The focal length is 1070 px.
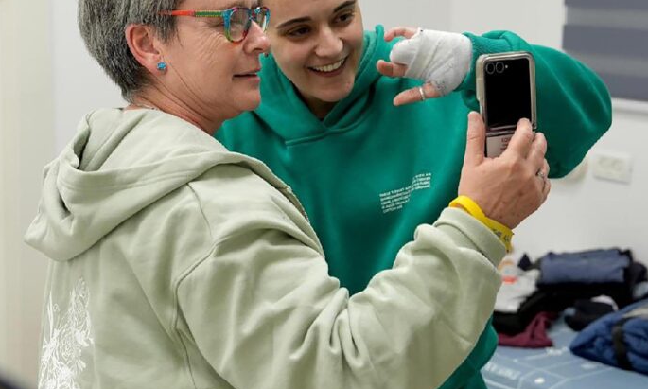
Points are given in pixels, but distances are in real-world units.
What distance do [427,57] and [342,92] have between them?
21 centimetres

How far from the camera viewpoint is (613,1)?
3.50 metres

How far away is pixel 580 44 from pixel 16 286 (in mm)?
1981

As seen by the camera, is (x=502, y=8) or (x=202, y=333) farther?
(x=502, y=8)

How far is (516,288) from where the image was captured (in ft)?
10.9

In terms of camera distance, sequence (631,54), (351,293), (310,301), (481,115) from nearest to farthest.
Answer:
(310,301)
(481,115)
(351,293)
(631,54)

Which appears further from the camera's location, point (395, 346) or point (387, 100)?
point (387, 100)

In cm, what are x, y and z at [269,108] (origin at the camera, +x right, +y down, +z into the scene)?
(-9, -15, 180)

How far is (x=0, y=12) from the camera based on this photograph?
2869mm

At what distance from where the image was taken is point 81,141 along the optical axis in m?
1.35

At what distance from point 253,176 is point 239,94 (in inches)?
8.1

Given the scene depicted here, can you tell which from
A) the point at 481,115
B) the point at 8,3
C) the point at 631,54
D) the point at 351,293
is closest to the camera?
the point at 481,115

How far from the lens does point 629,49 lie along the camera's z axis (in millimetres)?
3485

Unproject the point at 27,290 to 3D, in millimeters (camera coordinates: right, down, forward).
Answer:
(-841, 272, 3030)

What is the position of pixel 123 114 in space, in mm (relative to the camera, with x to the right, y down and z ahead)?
(-252, -100, 1336)

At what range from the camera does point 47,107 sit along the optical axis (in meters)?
3.02

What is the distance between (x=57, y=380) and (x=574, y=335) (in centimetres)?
208

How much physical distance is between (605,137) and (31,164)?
184 centimetres

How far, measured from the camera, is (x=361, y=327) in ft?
3.81

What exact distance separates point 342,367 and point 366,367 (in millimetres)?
25

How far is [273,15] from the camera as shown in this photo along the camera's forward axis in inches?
72.1

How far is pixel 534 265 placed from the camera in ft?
11.7

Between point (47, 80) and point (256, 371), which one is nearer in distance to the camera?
point (256, 371)
